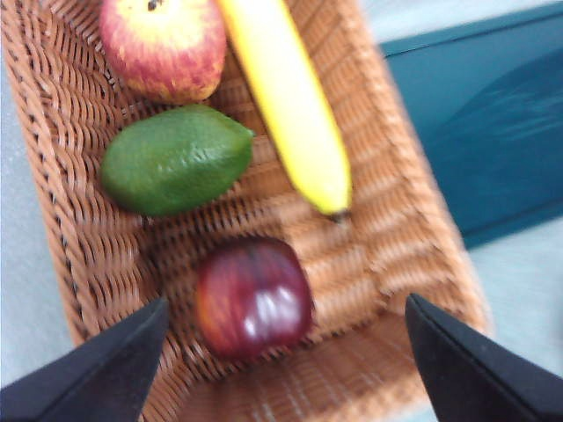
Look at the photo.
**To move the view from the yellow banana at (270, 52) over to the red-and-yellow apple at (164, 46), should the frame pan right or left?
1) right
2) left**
2)

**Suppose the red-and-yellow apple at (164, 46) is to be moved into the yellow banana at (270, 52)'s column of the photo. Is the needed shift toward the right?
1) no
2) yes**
2)

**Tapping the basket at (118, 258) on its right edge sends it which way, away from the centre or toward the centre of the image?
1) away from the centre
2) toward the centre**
1)

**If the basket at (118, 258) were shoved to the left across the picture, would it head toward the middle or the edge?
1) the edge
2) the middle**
1)

